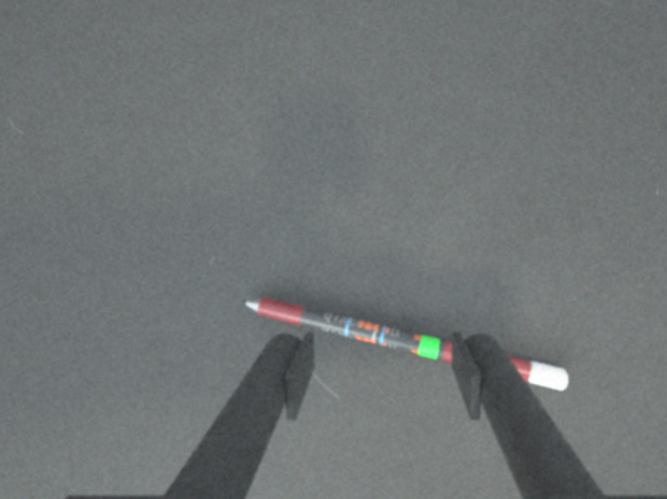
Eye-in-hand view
- How far off is pixel (639,243) from the fingertips in each gripper direction?
- right: 10.4cm, then up: 2.5cm, then forward: 4.3cm
- How much approach distance remains between the fingertips and the pen?
- 3.2cm
- My fingers vs the pen: how far apart, left to right?
- right: 0.4cm
